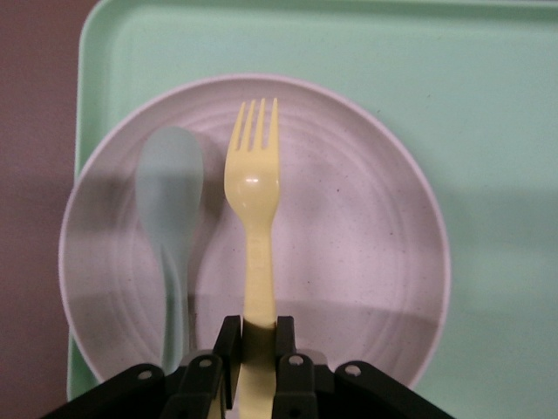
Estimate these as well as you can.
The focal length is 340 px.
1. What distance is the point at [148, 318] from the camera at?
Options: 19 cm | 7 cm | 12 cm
19 cm
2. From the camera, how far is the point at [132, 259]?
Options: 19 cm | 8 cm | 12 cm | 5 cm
19 cm
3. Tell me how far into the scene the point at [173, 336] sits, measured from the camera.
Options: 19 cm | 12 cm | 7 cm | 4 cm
19 cm
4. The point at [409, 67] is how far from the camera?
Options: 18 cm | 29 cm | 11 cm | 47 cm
18 cm
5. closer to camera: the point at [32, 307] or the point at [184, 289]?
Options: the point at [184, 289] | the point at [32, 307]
the point at [184, 289]
